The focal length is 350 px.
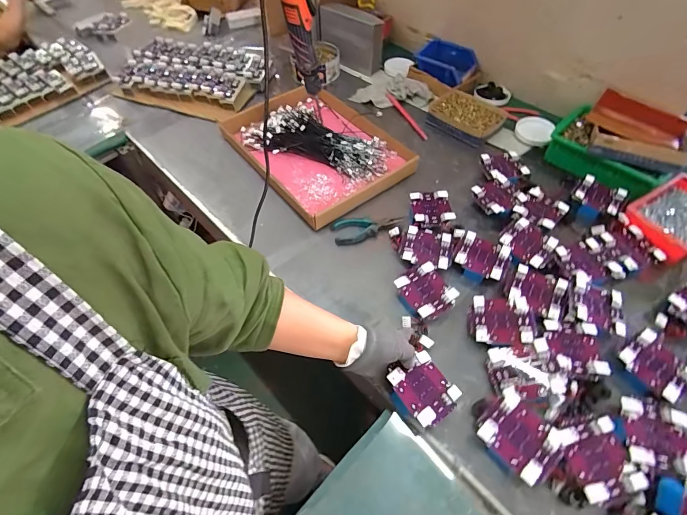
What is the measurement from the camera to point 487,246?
0.695 meters

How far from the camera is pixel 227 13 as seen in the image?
1.325m

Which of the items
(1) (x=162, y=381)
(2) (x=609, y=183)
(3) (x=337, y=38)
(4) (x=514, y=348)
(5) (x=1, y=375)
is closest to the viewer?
(5) (x=1, y=375)

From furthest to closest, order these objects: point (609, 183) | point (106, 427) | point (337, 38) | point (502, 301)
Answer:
point (337, 38) > point (609, 183) > point (502, 301) > point (106, 427)

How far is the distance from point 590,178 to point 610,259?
0.214m

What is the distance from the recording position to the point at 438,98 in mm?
1040

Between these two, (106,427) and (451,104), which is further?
(451,104)

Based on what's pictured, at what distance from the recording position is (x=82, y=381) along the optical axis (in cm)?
17.2

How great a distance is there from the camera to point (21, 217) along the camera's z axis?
0.150 m

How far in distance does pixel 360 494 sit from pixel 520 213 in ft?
1.960

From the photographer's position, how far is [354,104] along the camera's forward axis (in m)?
1.033

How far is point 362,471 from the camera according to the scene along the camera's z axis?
51.6 centimetres

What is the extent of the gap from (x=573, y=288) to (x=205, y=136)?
3.016 ft

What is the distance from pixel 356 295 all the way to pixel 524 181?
47.5 cm

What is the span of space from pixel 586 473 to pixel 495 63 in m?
1.103

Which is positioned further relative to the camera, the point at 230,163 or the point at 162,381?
the point at 230,163

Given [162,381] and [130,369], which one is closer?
[130,369]

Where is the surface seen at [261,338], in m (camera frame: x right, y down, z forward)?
(-0.101, 0.099, 0.433)

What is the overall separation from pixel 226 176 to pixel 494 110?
2.363 feet

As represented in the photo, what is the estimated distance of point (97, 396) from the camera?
178 mm

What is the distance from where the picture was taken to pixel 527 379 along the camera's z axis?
53.5 cm

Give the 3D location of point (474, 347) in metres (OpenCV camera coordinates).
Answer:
(0.223, 0.153, 0.602)

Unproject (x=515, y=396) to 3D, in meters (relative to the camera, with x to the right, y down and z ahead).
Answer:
(0.255, 0.206, 0.525)
